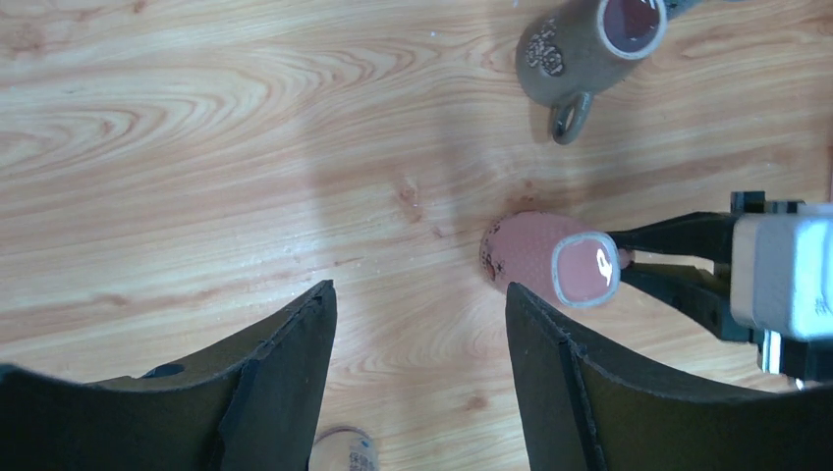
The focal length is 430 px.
After rotating this photo by 360 degrees, is the brown mug at (583, 46) to the left or right of the small can at (345, 451)? Answer: Right.
If I widen the canvas only on the side opposite where the small can at (345, 451) lies relative to the gripper, do I extend the right or left edge? Answer: Right.
Does the brown mug at (583, 46) appear somewhere other than right of the photo's centre? Answer: No.
If you crop this photo from the top edge downward, is the small can at (345, 451) the last of the two to be cut away, compared with the brown mug at (583, 46)? Answer: Yes.
